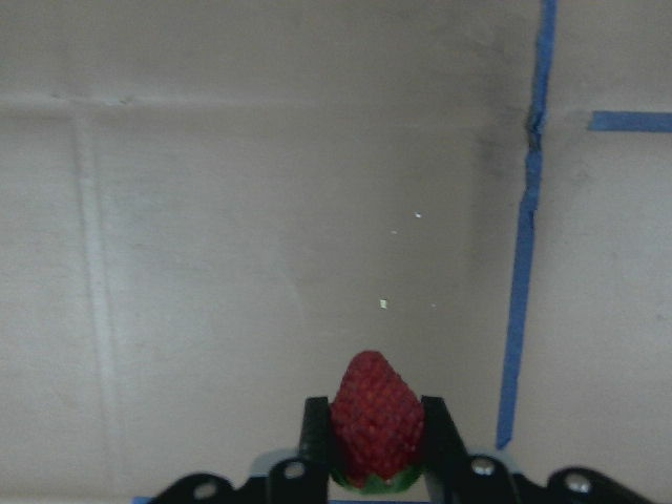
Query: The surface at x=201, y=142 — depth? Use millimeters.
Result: 255 mm
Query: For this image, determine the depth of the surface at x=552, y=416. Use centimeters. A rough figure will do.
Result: 29 cm
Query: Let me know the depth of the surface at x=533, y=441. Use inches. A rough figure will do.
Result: 12 in
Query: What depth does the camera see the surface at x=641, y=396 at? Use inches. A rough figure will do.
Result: 11 in
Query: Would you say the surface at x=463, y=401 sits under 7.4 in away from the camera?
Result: nope
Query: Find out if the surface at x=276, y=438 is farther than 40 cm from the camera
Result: nope
